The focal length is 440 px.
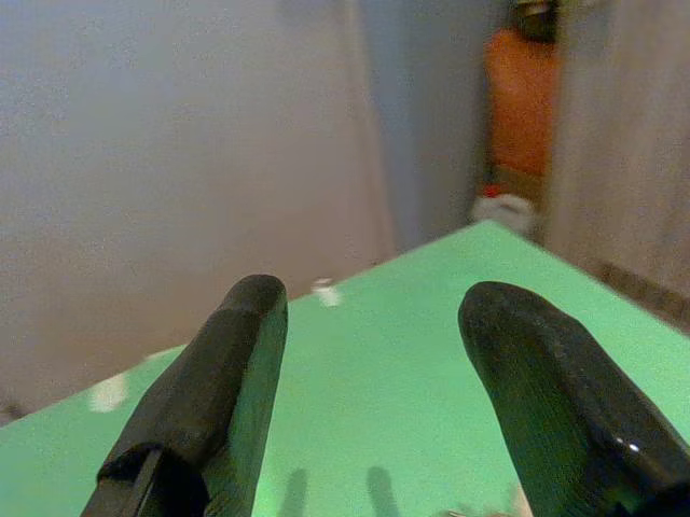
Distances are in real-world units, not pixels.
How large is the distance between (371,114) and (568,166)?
0.417 meters

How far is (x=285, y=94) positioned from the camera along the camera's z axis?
858mm

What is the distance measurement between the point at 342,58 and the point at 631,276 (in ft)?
2.337

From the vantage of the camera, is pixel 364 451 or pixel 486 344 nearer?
pixel 486 344

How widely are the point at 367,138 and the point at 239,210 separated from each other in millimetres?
323

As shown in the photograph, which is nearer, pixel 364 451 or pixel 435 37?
pixel 364 451

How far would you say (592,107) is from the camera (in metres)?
0.779

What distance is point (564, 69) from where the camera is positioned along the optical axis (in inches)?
31.18

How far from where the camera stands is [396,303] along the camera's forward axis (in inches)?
18.37

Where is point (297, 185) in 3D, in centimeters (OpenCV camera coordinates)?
(-10.9, -15.2, 93.8)

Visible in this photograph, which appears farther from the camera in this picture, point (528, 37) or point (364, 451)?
point (528, 37)

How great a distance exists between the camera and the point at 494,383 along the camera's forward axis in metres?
0.088

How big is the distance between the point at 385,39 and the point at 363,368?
760 mm

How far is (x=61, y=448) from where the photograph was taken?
38.4 centimetres

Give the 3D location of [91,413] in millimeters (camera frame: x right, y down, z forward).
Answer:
(-241, 147, 411)

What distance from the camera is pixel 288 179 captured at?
0.922 meters

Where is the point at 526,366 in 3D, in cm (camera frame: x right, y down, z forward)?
(3.0, 1.9, 7.4)

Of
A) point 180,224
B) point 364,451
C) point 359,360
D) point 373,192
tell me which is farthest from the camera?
point 373,192

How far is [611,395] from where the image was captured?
6.2 cm

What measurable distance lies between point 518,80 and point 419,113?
21.9 centimetres

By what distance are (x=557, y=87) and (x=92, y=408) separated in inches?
34.54

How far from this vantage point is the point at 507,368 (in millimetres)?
82

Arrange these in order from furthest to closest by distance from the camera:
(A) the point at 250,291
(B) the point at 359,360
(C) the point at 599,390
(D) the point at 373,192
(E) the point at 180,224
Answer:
(D) the point at 373,192, (E) the point at 180,224, (B) the point at 359,360, (A) the point at 250,291, (C) the point at 599,390
